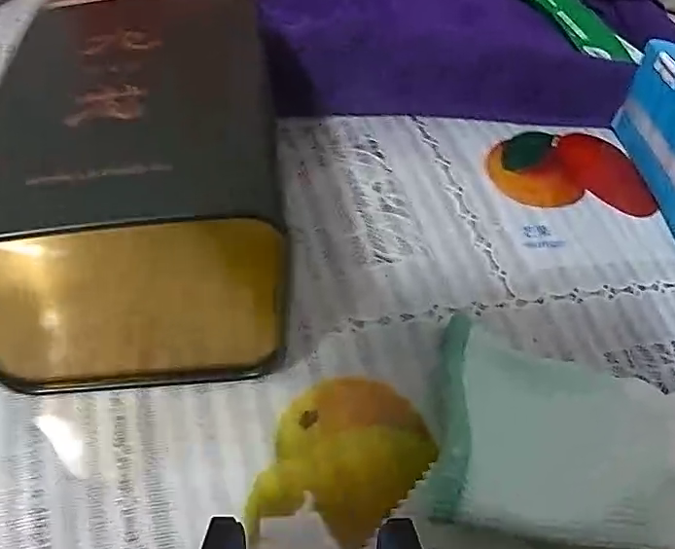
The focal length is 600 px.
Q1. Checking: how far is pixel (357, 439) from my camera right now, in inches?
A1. I'd estimate 5.9 in.

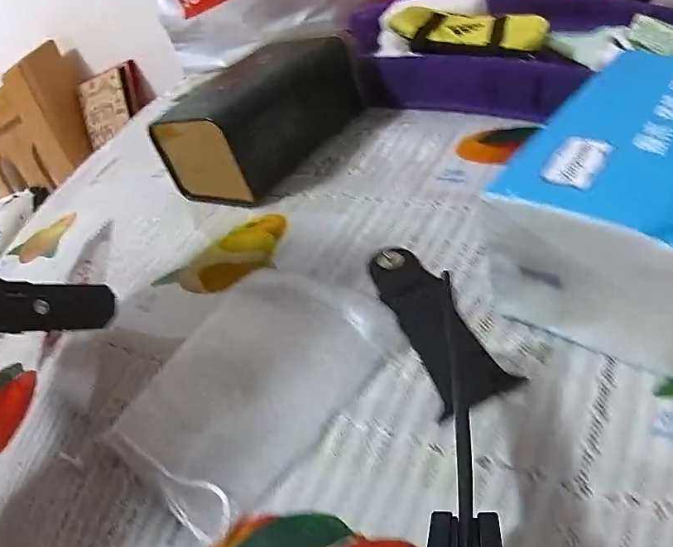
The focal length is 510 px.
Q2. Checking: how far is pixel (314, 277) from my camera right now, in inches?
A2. I'd estimate 9.1 in.

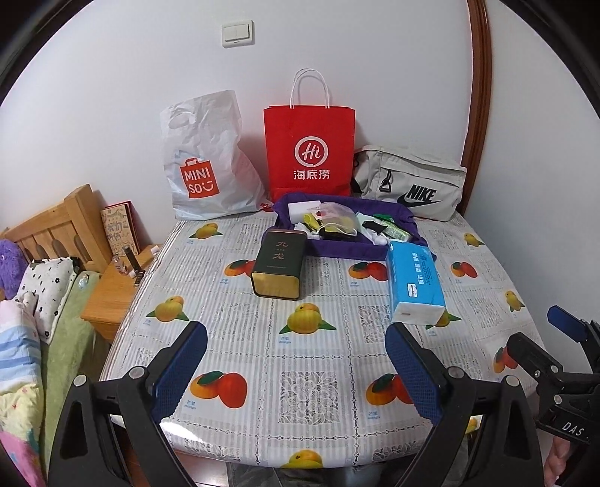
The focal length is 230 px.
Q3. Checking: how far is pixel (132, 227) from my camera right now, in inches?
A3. I'd estimate 28.4 in.

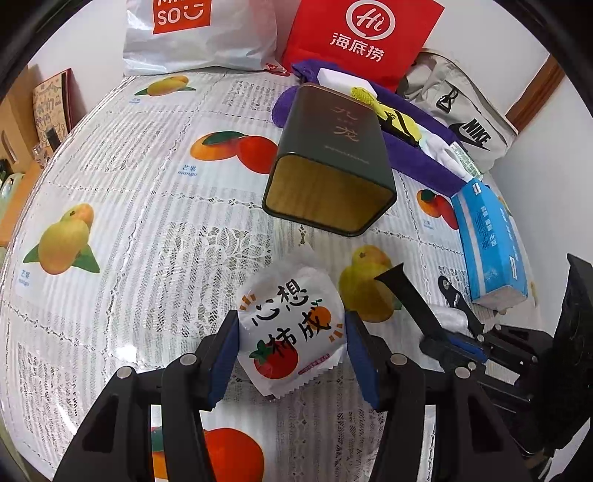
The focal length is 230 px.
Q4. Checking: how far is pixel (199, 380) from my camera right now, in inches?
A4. I'd estimate 2.6 in.

